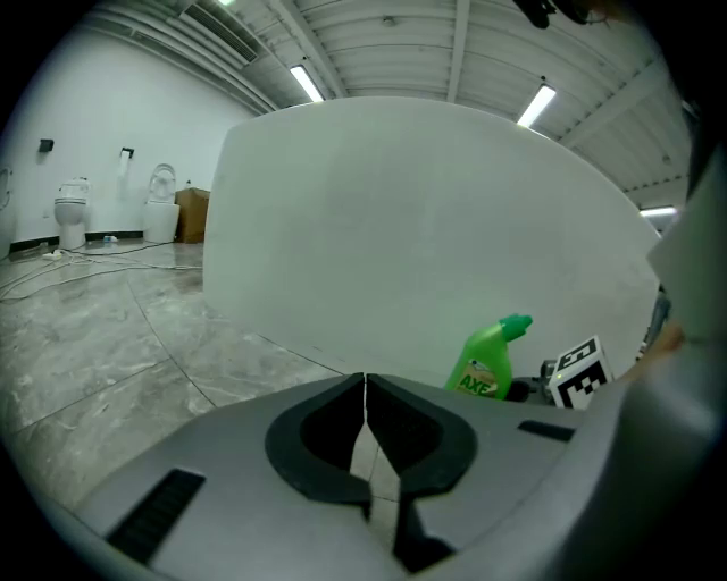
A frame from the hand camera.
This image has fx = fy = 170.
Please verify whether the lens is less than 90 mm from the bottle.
No.
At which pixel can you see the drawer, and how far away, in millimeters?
This photo doesn't show any drawer.
